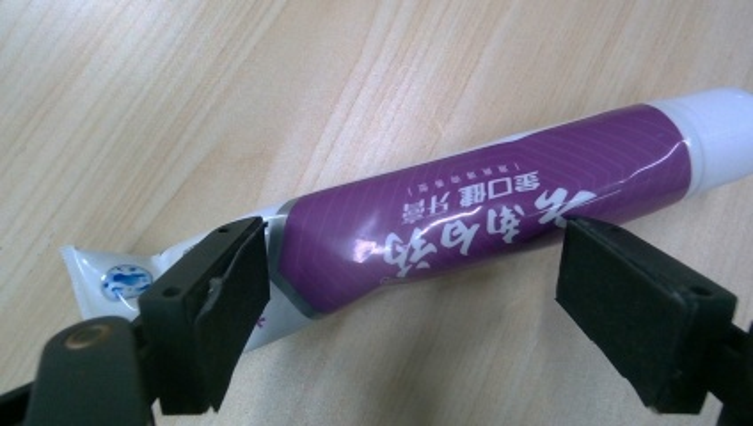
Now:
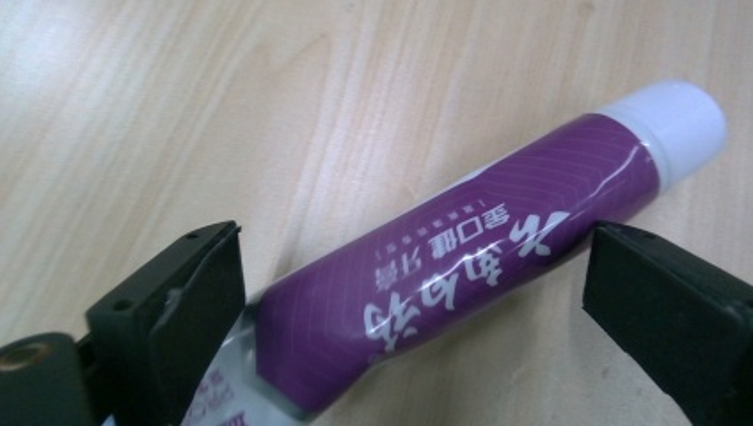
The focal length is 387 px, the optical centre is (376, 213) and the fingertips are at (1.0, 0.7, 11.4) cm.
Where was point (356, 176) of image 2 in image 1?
[390, 107]
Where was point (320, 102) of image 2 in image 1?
[366, 34]
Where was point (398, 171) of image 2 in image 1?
[431, 108]
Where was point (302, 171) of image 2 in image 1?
[342, 94]
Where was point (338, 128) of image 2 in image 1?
[381, 60]
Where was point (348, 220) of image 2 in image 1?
[378, 147]
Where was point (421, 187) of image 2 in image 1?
[451, 126]
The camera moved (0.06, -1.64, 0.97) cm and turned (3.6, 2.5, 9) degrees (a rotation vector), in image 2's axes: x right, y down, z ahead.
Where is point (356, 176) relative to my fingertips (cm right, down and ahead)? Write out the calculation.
Same point in image 1: (390, 107)
Lens distortion: small
With the camera's turn undone = (390, 107) rotated by (-3.6, -2.5, -9) degrees = (358, 133)
Shift in y = 133 - 176 = -43 px
Pixels from centre = 133 - 213 = -80 px
Depth = (focal length · move down - pixels from centre · move ahead) / shift = (387 · (-1.64) - (-80) · 0.97) / (-43) = (-634.68 - (-77.6)) / (-43) = -557.08 / (-43) = 13.0 cm
Right of the camera = (x - centre x) · depth / focal length = (356 - 376) · 13.0 / 387 = -0.7 cm
Down from the camera = (y - centre y) · depth / focal length = (176 - 213) · 13.0 / 387 = -1.2 cm
From the fingertips = (right, down, depth) - fingertips = (-0.7, -1.2, 13.0) - (1.0, 0.7, 11.4) = (-1.7, -1.9, 1.6) cm
Would the fingertips close on that exact spot? no
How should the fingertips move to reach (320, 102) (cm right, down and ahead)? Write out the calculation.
Same point in image 1: (366, 34)
Lens distortion: small
With the camera's turn undone = (366, 34) rotated by (-3.6, -2.5, -9) degrees = (324, 67)
Shift in y = 67 - 102 = -35 px
Pixels from centre = 67 - 213 = -146 px
Depth = (focal length · move down - pixels from centre · move ahead) / shift = (387 · (-1.64) - (-146) · 0.97) / (-35) = (-634.68 - (-141.62)) / (-35) = -493.06 / (-35) = 14.1 cm
Right of the camera = (x - centre x) · depth / focal length = (320 - 376) · 14.1 / 387 = -2.0 cm
Down from the camera = (y - centre y) · depth / focal length = (102 - 213) · 14.1 / 387 = -4.0 cm
From the fingertips = (right, down, depth) - fingertips = (-2.0, -4.0, 14.1) - (1.0, 0.7, 11.4) = (-3.0, -4.7, 2.7) cm
Would the fingertips close on that exact spot? no
